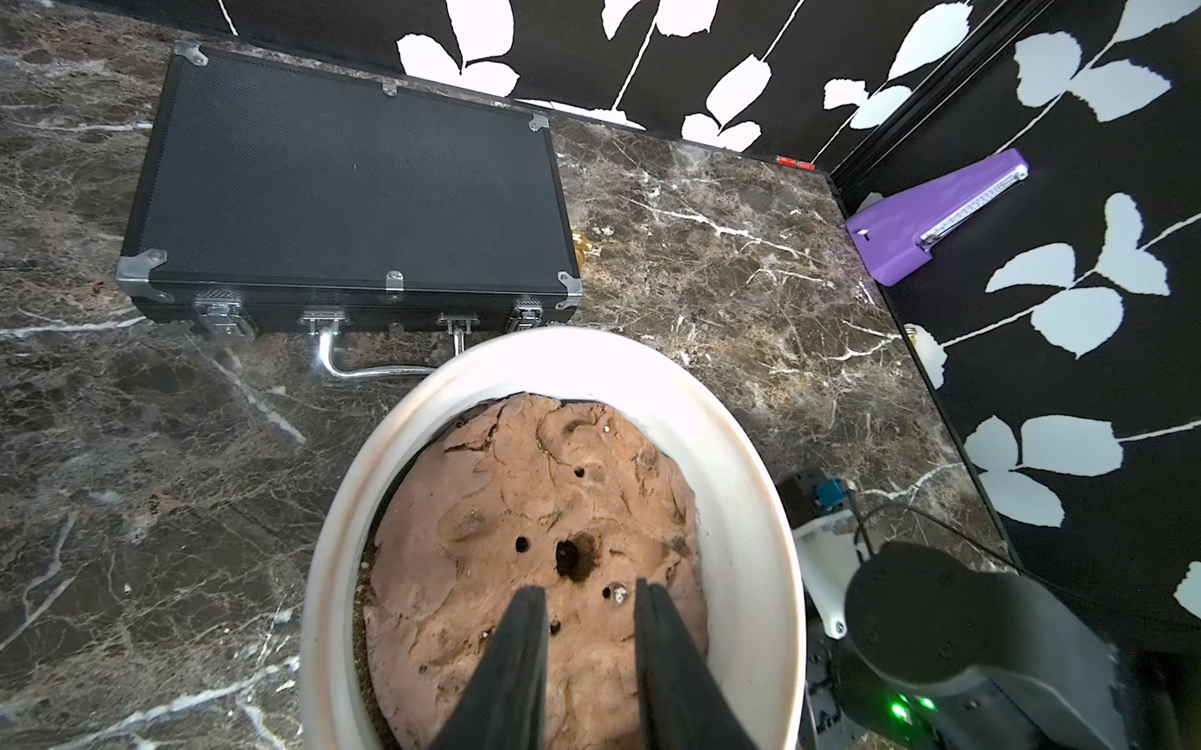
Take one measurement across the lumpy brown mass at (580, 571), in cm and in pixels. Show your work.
Actual size ≈ 16.7 cm
Edges: (371, 573), (699, 570)
Apparent size = √((699 − 371)² + (573 − 570)²) = 328 px
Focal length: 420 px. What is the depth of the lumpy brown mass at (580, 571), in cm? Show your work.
Distance = focal length × actual size / apparent size = 420 × 16.7 / 328 = 21.4 cm
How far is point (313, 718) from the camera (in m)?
0.123
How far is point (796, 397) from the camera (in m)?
0.489
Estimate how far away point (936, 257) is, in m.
0.645
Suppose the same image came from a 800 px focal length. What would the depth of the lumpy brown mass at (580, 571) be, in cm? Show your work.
Distance = focal length × actual size / apparent size = 800 × 16.7 / 328 = 40.7 cm
